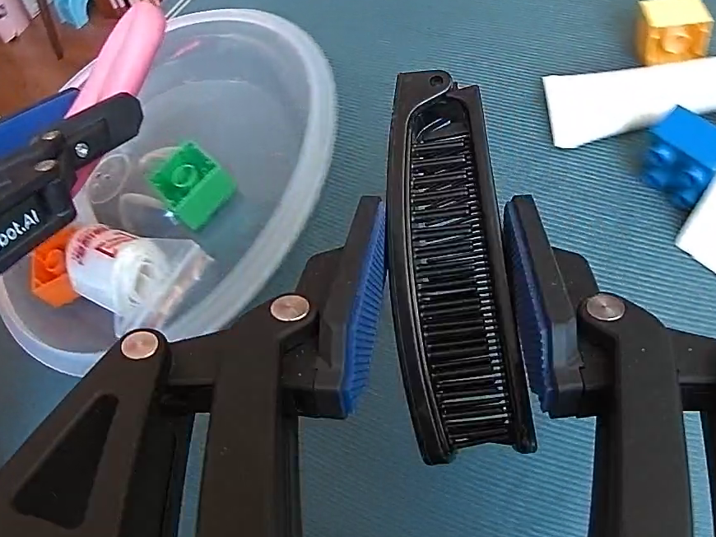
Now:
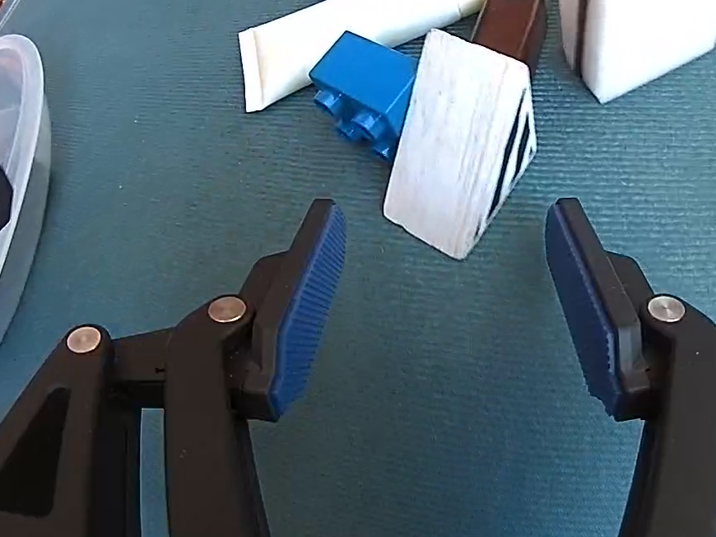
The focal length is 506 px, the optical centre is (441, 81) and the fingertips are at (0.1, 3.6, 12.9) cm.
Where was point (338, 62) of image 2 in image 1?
[676, 127]
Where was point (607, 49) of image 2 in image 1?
out of view
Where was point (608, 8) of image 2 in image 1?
out of view
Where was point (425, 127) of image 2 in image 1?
out of view
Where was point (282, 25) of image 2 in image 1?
[588, 81]
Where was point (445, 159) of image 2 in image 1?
out of view
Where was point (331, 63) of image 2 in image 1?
[670, 126]
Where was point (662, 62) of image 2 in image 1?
out of view
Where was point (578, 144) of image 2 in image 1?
out of view
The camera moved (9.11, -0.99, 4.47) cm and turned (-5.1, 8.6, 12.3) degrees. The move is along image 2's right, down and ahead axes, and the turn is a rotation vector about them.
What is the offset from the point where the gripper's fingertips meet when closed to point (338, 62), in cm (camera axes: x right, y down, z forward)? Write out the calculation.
Match in image 1: (676, 127)
Lens distortion: too large to triangulate
Depth ≈ 14.6 cm
Right of the camera = (x − centre x) × depth / focal length = (338 − 441) × 14.6 / 506 = -3.0 cm
Down from the camera = (y − centre y) × depth / focal length = (62 − 81) × 14.6 / 506 = -0.5 cm
Offset = (right, down, depth) − fingertips = (-3.0, -0.5, 14.6) − (0.1, 3.6, 12.9) = (-3.1, -4.1, 1.7) cm
Would closing now pinch that exact spot? no
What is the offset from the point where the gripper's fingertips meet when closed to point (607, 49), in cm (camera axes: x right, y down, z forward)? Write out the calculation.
Match in image 1: out of view, so can't triangulate
Depth ≈ 13.5 cm
Right of the camera ≈ 4.6 cm
Down from the camera ≈ -0.9 cm
Offset = (right, down, depth) − fingertips = (4.6, -0.9, 13.5) − (0.1, 3.6, 12.9) = (4.5, -4.5, 0.6) cm
Would closing now pinch that exact spot? no
